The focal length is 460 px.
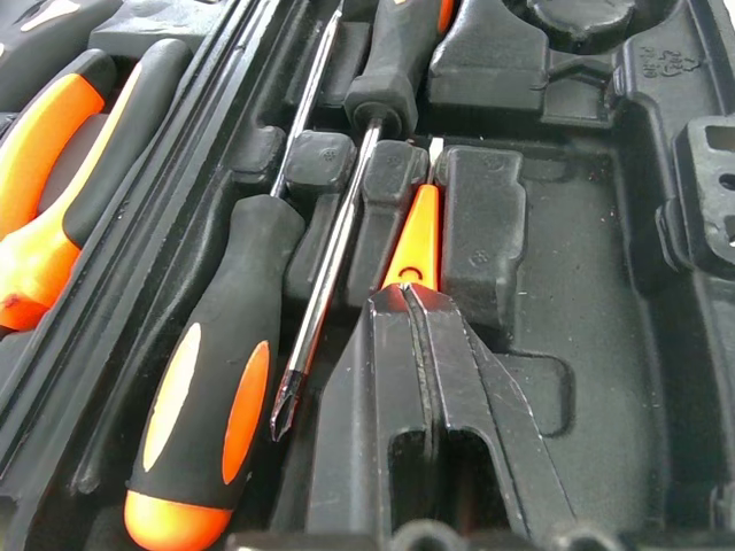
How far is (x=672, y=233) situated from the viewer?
106mm

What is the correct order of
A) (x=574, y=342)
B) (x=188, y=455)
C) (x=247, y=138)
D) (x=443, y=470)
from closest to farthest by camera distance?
(x=443, y=470)
(x=188, y=455)
(x=574, y=342)
(x=247, y=138)

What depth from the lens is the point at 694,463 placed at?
0.09m

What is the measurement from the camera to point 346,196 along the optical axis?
123mm

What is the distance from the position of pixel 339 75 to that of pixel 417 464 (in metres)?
0.13

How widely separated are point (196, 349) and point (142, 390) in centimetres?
1.7

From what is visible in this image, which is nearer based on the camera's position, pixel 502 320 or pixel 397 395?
pixel 397 395

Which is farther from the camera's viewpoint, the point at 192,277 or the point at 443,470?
the point at 192,277

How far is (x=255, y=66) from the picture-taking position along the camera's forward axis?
14.3 centimetres

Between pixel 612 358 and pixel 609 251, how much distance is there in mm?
30

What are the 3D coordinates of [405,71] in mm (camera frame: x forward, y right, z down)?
(139, 11, -63)

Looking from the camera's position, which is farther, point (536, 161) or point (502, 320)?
point (536, 161)

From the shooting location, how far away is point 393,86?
0.13 meters

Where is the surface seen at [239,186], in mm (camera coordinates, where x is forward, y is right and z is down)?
(130, -37, -26)

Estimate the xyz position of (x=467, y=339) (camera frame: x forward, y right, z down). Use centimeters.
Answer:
(10.2, 2.2, 1.4)

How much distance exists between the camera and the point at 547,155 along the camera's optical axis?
138mm

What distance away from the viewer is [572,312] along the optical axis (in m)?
0.12

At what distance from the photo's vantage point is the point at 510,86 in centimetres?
13.7

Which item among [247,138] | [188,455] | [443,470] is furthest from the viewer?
[247,138]

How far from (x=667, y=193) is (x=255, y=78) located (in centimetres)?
12.2

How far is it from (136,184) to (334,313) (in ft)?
0.21

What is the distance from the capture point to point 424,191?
121 mm
